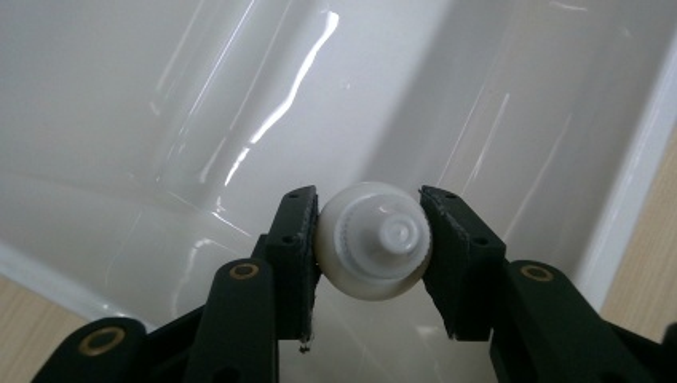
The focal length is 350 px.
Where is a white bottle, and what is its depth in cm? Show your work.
Position in the image: (372, 233)
Edges: (372, 182), (372, 299)
Size in pixels = 299 − 182 = 117 px
True size ≈ 2.9 cm
Depth = focal length × true size / size in pixels = 350 × 2.9 / 117 = 8.7 cm
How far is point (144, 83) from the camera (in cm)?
20.9
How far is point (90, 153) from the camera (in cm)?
20.7
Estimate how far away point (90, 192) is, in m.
0.205
